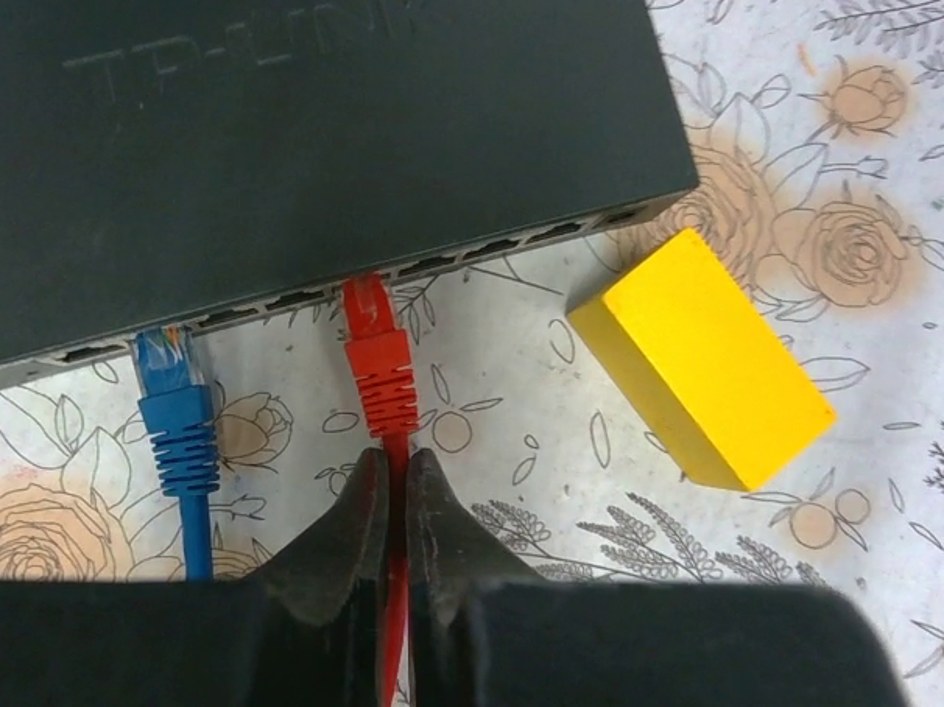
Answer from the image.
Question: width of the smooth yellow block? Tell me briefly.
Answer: 0.031 m wide.

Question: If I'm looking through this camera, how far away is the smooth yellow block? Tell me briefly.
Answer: About 0.134 m from the camera.

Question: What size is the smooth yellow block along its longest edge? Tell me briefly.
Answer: 0.050 m or so.

